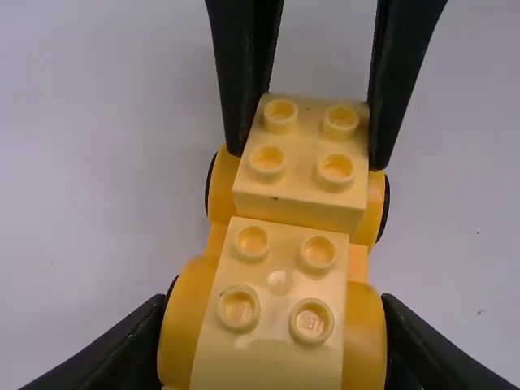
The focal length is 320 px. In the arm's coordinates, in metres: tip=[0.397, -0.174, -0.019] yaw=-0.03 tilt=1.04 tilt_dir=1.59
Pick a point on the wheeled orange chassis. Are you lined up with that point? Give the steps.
Wheeled orange chassis: pixel (190, 333)
Where the gripper would land, going straight down: (268, 312)
Offset right in the image ≈ -0.018 m
Offset up in the image ≈ -0.009 m
Image right, in the arm's axes = (cos(yaw), sin(yaw)) = (cos(-0.03), sin(-0.03)) = (1.000, -0.030)
Image up, in the arm's axes = (-sin(yaw), cos(yaw)) = (0.030, 1.000)
Move = offset right × image right + offset up × image up = -0.018 × (1.000, -0.030) + (-0.009) × (0.030, 1.000) = (-0.018, -0.008) m
Target = tip + move = (0.397, -0.174) + (-0.018, -0.008) = (0.379, -0.182) m
Distance to move = √((-0.018)² + (-0.008)²) = 0.01970 m
Lined up (within 0.02 m)? 0.01970 < 0.02, so yes
